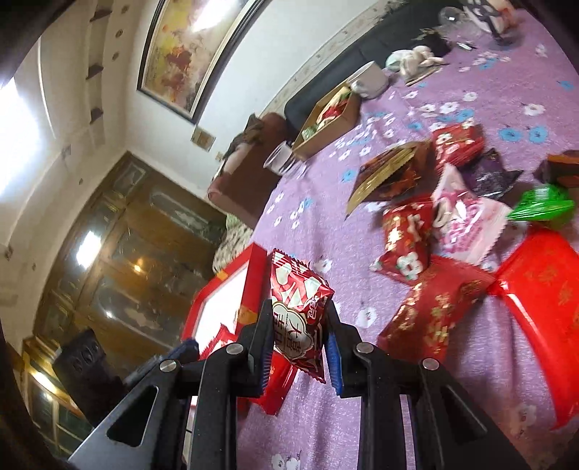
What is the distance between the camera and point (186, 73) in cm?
142.7

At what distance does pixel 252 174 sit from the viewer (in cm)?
141.6

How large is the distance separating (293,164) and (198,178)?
294.1cm

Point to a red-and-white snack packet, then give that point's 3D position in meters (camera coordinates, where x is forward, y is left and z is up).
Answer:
(300, 307), at (0.090, -0.002, -0.024)

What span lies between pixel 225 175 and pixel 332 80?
3.100 ft

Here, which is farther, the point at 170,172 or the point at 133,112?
the point at 170,172

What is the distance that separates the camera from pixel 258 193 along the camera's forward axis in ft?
4.713

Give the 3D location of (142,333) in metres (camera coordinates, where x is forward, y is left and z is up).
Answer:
(2.265, 2.003, -1.110)

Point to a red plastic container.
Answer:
(536, 307)

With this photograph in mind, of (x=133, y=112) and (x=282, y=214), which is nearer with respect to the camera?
(x=282, y=214)

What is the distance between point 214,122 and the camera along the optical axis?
6.408 feet

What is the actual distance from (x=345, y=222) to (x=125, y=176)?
143.53 inches

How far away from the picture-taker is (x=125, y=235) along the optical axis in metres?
2.409

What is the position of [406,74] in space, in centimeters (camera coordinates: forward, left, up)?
(27.0, -20.2, 31.6)

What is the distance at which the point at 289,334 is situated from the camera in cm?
9.6

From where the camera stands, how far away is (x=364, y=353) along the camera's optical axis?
0.234 ft

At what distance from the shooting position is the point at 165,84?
1.549m

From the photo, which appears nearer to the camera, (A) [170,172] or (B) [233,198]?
(B) [233,198]

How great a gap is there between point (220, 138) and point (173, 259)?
5.703ft
